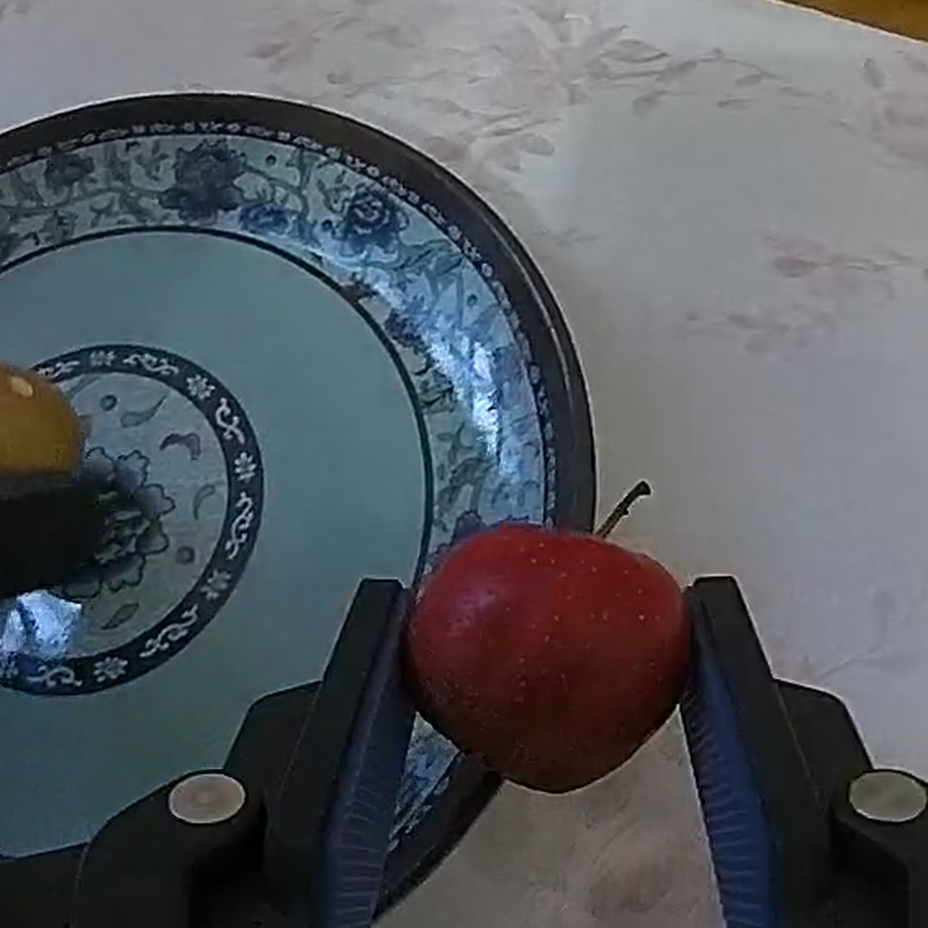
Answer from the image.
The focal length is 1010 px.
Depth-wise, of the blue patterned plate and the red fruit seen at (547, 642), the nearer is the red fruit.
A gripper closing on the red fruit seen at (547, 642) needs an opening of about 30 mm.
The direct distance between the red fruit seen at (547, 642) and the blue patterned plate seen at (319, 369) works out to 88 mm.
